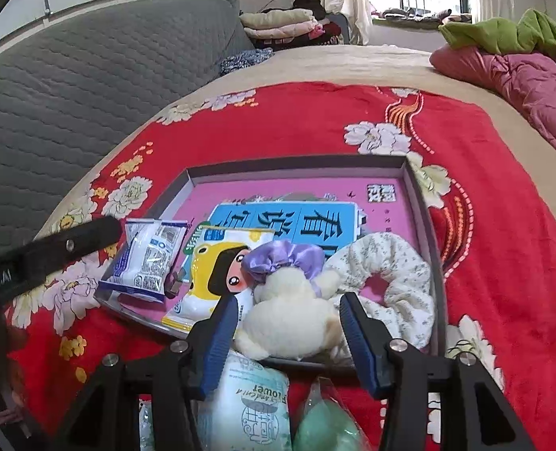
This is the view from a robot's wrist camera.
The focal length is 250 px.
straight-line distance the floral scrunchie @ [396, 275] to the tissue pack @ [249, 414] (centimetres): 13
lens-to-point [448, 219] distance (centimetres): 21
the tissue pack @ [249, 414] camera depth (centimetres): 9
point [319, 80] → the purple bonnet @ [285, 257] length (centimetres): 65
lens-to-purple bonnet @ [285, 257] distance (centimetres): 17
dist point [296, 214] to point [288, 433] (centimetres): 20
